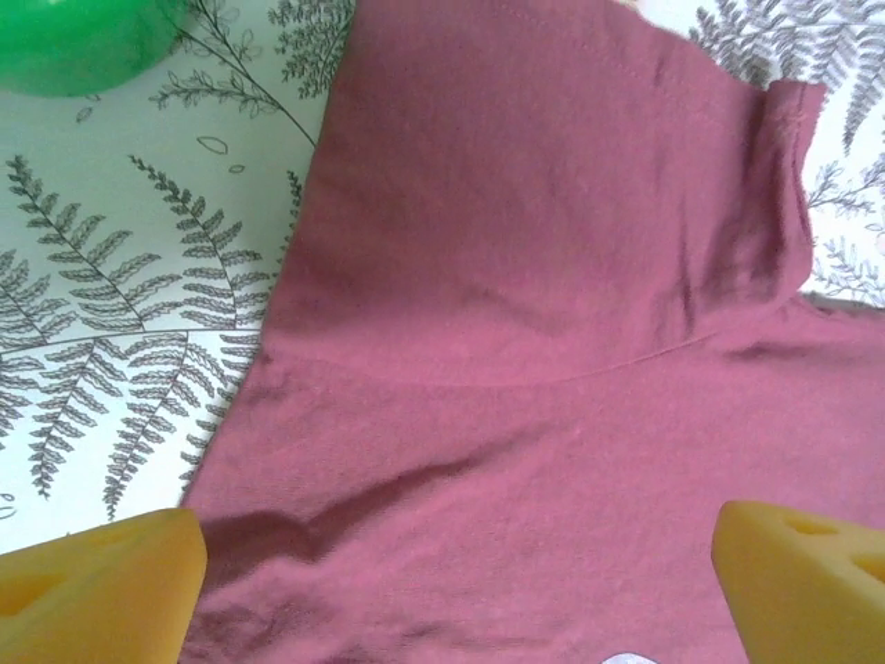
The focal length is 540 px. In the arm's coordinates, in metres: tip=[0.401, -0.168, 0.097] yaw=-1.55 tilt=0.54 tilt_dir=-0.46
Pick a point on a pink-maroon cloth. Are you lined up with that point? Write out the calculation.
Pink-maroon cloth: at (542, 349)
Spot straight below the gripper: (390, 447)
Offset right in the picture ≈ 0.053 m
Offset up in the picture ≈ 0.030 m
Picture right, in the arm's axes = (cos(yaw), sin(yaw)) = (cos(-1.55), sin(-1.55)) = (0.021, -1.000)
Picture up, in the arm's axes = (-sin(yaw), cos(yaw)) = (1.000, 0.021)
Move = offset right × picture right + offset up × picture up = 0.053 × (0.021, -1.000) + 0.030 × (1.000, 0.021) = (0.031, -0.052) m
New position = tip + move = (0.401, -0.168) + (0.031, -0.052) = (0.432, -0.220) m
Length of the move = √(0.031² + (-0.052)²) = 0.061 m
Lined up (within 0.02 m)? 0.061 ≥ 0.02, so no
